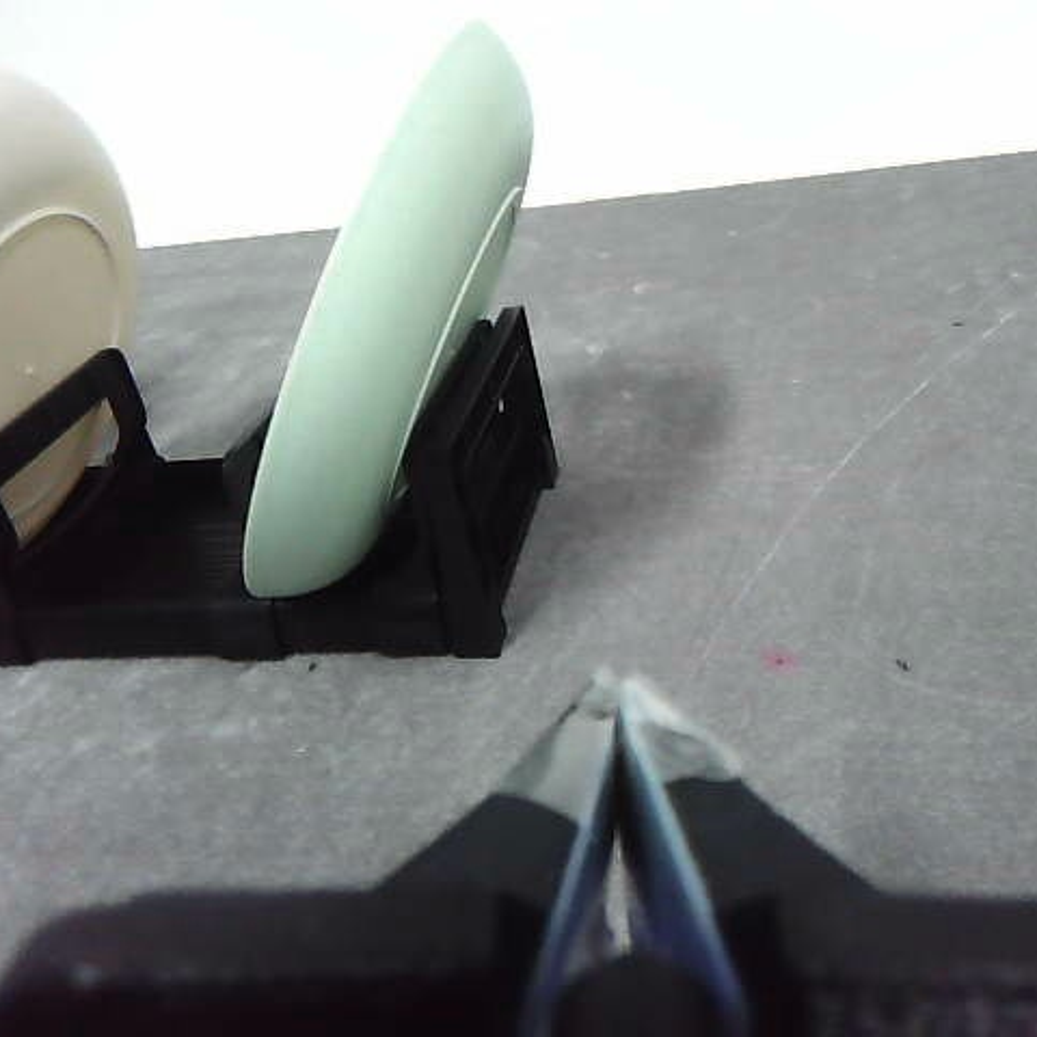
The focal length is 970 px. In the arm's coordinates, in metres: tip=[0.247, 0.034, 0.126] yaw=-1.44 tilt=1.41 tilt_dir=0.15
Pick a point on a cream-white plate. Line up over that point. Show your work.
Cream-white plate: pixel (9, 303)
Spot straight below the gripper: below the image
Offset right in the image ≈ -0.204 m
Offset up in the image ≈ 0.216 m
Image right, in the arm's axes = (cos(yaw), sin(yaw)) = (cos(-1.44), sin(-1.44)) = (0.130, -0.991)
Image up, in the arm's axes = (-sin(yaw), cos(yaw)) = (0.991, 0.130)
Move = offset right × image right + offset up × image up = -0.204 × (0.130, -0.991) + 0.216 × (0.991, 0.130) = (0.188, 0.230) m
New position = tip + move = (0.247, 0.034) + (0.188, 0.230) = (0.435, 0.264) m
Distance to move = √(0.188² + 0.230²) = 0.297 m
Already lined up (within 0.02 m)? 0.297 ≥ 0.02, so no
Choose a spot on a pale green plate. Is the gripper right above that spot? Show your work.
Pale green plate: pixel (376, 348)
Spot straight below the gripper: below the image
Offset right in the image ≈ -0.059 m
Offset up in the image ≈ 0.128 m
Image right, in the arm's axes = (cos(yaw), sin(yaw)) = (cos(-1.44), sin(-1.44)) = (0.130, -0.991)
Image up, in the arm's axes = (-sin(yaw), cos(yaw)) = (0.991, 0.130)
Move = offset right × image right + offset up × image up = -0.059 × (0.130, -0.991) + 0.128 × (0.991, 0.130) = (0.119, 0.075) m
New position = tip + move = (0.247, 0.034) + (0.119, 0.075) = (0.366, 0.109) m
Distance to move = √(0.119² + 0.075²) = 0.141 m
Lined up (within 0.02 m)? 0.141 ≥ 0.02, so no
